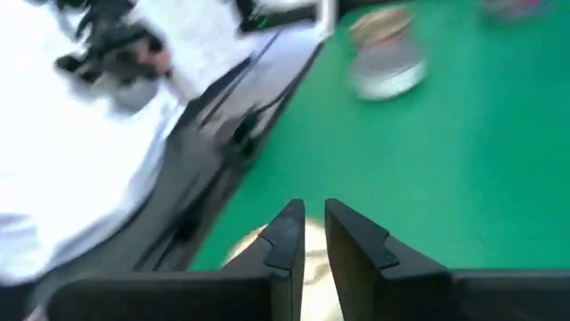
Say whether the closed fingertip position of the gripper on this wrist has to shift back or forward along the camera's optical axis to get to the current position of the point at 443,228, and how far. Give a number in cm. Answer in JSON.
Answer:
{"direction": "forward", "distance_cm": 10.7}

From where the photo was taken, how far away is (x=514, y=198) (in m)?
0.213

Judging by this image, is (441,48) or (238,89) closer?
(441,48)

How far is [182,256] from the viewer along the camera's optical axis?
0.935 feet

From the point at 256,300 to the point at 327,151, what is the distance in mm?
288

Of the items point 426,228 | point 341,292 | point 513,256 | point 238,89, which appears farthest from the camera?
point 238,89

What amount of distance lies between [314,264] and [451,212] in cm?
11.3

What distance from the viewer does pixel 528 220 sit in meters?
0.200

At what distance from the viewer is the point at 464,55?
13.92 inches

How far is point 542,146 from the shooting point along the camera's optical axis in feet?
0.768

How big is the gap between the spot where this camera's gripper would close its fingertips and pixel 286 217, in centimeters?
2.5

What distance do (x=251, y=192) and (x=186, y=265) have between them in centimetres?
9.6

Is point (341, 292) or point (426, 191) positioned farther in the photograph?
point (426, 191)

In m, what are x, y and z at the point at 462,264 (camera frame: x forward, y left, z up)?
(0.195, -0.117, -0.070)

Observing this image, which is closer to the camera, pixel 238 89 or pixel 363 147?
pixel 363 147

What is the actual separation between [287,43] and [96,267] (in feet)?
1.613

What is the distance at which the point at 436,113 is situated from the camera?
0.988 ft

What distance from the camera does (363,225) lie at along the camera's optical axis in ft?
0.266

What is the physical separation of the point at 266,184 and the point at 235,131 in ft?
0.216

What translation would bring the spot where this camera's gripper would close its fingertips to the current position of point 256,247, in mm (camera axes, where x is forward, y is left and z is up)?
(-41, 19, -2)

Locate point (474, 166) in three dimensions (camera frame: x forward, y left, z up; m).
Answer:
(0.243, -0.155, -0.004)

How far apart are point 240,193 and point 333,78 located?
0.730 ft

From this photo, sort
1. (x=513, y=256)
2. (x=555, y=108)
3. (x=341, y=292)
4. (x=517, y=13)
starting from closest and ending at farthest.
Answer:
(x=341, y=292)
(x=513, y=256)
(x=555, y=108)
(x=517, y=13)

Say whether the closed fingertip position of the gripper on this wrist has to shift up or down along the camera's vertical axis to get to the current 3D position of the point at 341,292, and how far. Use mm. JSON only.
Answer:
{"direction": "down", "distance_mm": 20}

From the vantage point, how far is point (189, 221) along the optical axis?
1.042 feet

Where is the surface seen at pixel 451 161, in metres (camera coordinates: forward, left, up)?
(0.254, -0.142, -0.001)

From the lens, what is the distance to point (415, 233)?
0.727ft
